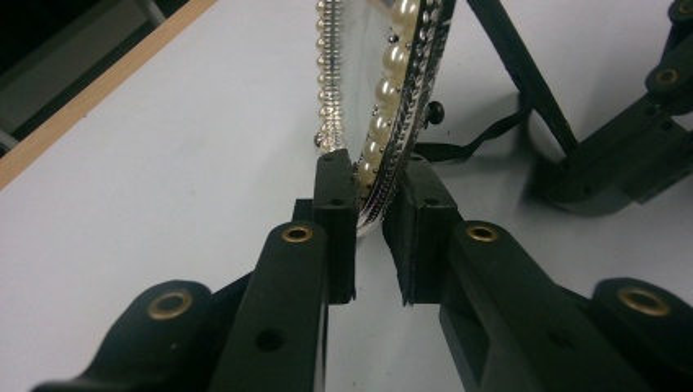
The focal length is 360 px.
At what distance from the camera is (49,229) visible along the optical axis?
221 mm

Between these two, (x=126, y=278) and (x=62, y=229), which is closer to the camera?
(x=126, y=278)

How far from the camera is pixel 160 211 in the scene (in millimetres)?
204

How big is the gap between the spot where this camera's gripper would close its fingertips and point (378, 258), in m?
0.056

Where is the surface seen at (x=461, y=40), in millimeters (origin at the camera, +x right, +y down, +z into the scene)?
(73, -100, 225)

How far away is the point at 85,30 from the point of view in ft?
4.847

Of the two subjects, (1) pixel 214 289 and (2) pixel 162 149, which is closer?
(1) pixel 214 289

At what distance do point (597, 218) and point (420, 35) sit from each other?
0.116m

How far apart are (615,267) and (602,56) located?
12.3 centimetres

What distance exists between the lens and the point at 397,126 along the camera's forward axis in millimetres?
82

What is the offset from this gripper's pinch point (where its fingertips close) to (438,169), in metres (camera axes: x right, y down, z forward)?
(0.040, -0.009, 0.064)

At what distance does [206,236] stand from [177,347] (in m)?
0.139

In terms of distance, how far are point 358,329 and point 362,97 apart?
0.088 meters

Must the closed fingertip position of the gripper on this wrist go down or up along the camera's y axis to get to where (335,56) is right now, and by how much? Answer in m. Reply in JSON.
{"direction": "up", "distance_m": 0.047}

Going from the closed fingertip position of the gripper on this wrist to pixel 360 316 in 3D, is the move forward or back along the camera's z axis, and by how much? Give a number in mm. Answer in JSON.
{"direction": "forward", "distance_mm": 33}

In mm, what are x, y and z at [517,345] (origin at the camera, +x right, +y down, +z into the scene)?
(25, 22, 51)

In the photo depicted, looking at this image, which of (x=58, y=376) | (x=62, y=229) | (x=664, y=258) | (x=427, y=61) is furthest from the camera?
(x=62, y=229)

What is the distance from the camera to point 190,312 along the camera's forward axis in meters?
0.059

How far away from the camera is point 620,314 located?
2.25 inches

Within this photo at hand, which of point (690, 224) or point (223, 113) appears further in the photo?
point (223, 113)

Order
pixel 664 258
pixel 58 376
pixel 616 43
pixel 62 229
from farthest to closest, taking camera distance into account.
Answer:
pixel 62 229 > pixel 616 43 > pixel 58 376 > pixel 664 258

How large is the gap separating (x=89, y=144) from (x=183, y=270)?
0.545ft

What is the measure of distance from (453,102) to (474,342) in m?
0.151

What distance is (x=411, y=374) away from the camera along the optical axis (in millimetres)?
124

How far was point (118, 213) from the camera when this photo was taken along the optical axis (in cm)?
21.3

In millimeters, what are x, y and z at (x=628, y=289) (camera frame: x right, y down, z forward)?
(49, 16, 62)

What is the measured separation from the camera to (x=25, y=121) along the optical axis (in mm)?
1299
